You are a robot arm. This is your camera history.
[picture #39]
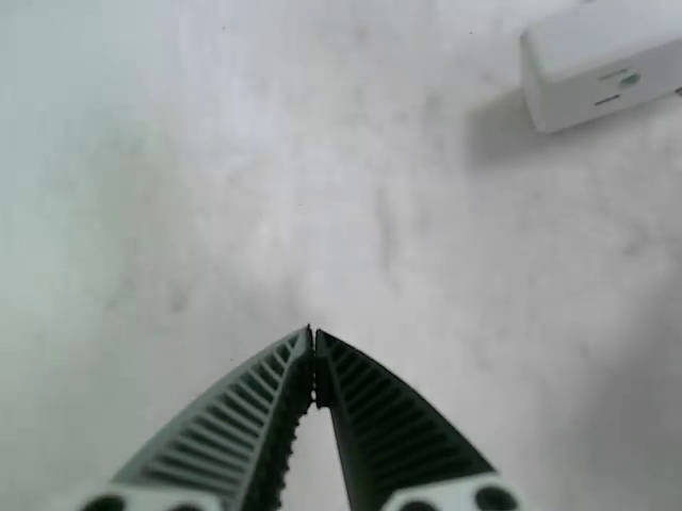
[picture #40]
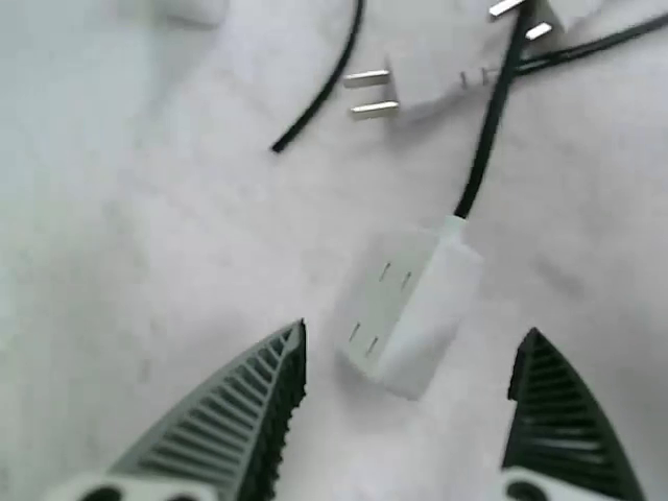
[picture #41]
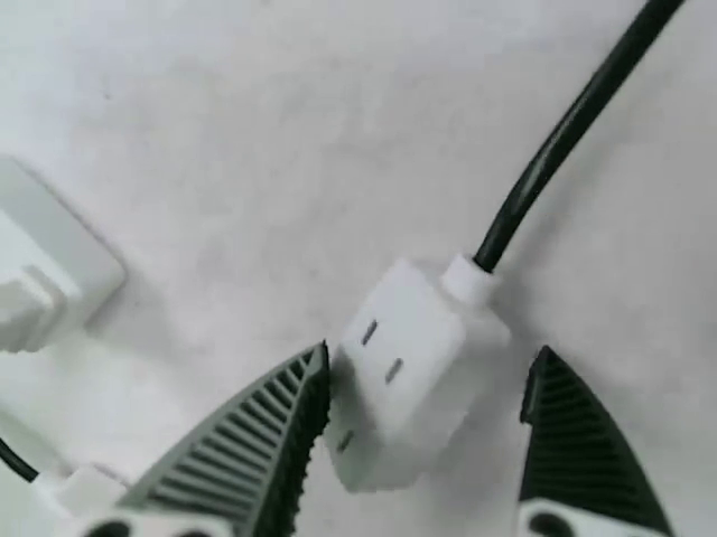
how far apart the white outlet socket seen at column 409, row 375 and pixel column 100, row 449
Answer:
Approx. 4.7 inches
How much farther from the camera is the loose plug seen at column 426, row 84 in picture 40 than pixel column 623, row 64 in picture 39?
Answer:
1.5 inches
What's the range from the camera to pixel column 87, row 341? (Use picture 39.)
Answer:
Approx. 6.8 inches
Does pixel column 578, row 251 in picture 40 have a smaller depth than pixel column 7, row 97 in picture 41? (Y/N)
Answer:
N
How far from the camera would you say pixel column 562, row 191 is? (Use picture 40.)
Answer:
Approx. 6.1 inches
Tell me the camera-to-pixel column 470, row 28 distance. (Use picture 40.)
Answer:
Approx. 6.3 inches
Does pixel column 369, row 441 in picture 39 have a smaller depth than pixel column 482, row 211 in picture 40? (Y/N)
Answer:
Y
